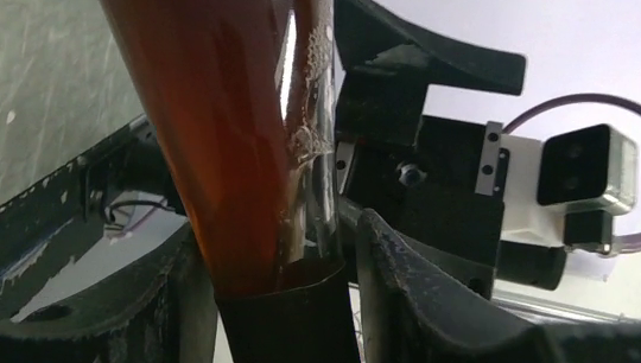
Is the spot at (609,178) located more distant from the camera compared to the spot at (569,297)?
A. Yes
B. No
B. No

Could you tell me how far apart the spot at (476,273) and the spot at (609,178) really are?
A. 0.078 m
B. 0.047 m
C. 0.028 m
A. 0.078 m

what is the distance from camera to the spot at (349,25) minus the distance to the spot at (391,261)
A. 0.287 m
B. 0.148 m
B. 0.148 m

Looking at this photo, what's the depth of the spot at (100,112)?
A. 1.222 m
B. 0.555 m
C. 0.824 m
B. 0.555 m

Give me the range from the camera to the spot at (8,97).
A. 0.581 m
B. 0.402 m
B. 0.402 m

The spot at (476,273) is less than 0.1 m from camera, true?
A. Yes
B. No
B. No

What is the true 3D distance from the spot at (391,261) to the spot at (569,297)?
A. 0.520 m
B. 1.061 m
B. 1.061 m

